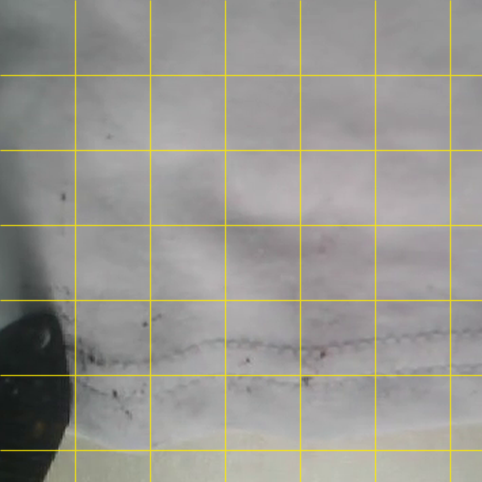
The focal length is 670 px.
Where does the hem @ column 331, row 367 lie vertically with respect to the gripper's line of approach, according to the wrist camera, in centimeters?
down: 0.2 centimetres
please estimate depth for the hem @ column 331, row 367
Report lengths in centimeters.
approximately 12.3 centimetres
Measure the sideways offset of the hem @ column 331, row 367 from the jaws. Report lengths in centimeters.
left: 0.1 centimetres
